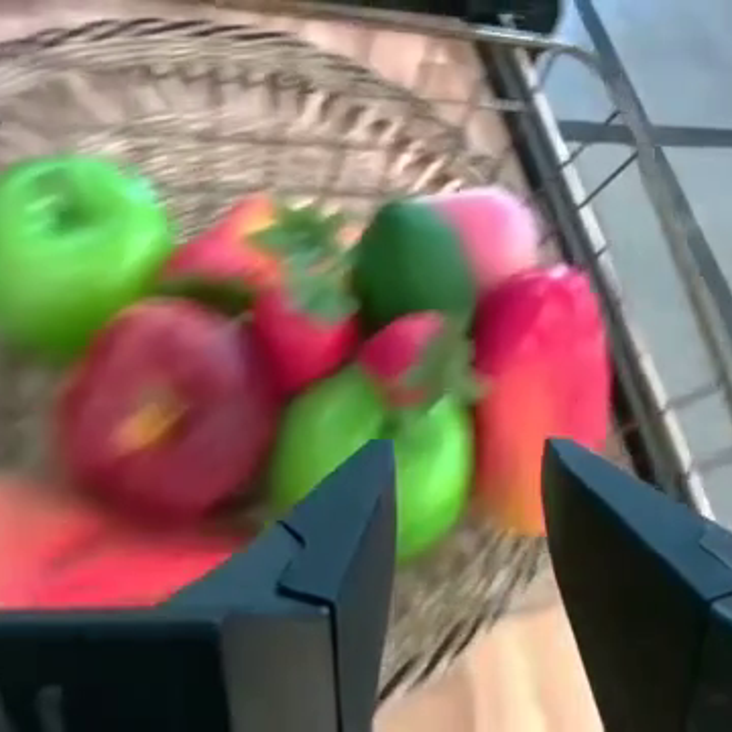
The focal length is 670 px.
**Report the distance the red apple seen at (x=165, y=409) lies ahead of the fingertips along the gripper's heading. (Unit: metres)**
0.103 metres in the pointing direction.

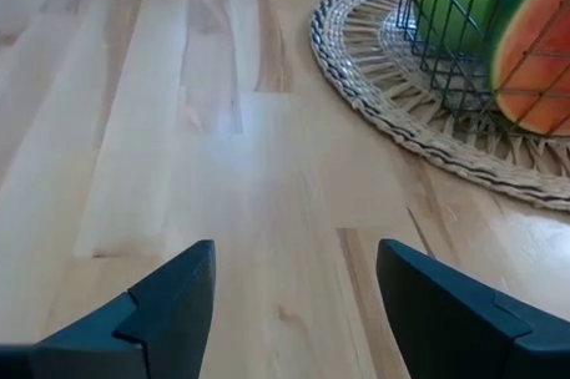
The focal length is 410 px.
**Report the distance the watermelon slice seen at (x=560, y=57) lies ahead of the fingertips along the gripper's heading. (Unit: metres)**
0.141 metres in the pointing direction.

